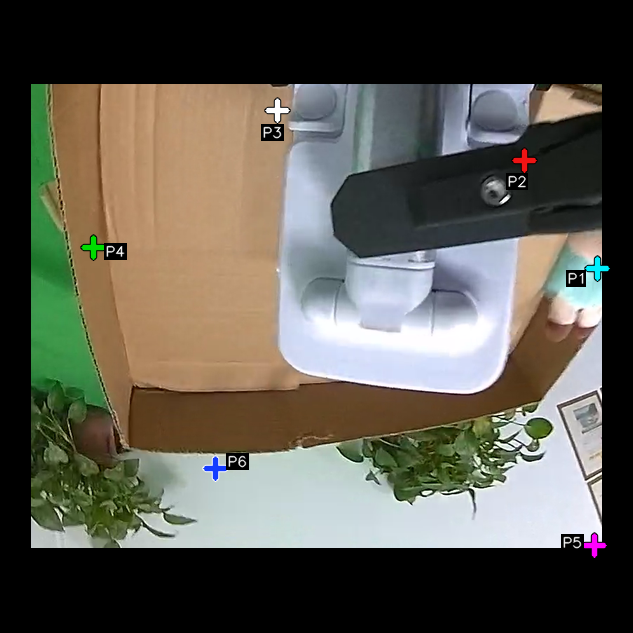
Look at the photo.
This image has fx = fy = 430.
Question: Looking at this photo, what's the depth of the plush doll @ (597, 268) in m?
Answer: 0.28 m

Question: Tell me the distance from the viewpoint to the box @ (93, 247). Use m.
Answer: 0.26 m

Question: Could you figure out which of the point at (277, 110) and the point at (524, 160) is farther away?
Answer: the point at (277, 110)

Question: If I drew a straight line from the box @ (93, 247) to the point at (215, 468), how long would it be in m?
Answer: 1.03 m

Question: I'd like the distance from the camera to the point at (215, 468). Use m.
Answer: 1.17 m

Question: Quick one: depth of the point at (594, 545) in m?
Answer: 1.14 m

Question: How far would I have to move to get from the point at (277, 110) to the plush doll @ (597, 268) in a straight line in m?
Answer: 0.26 m

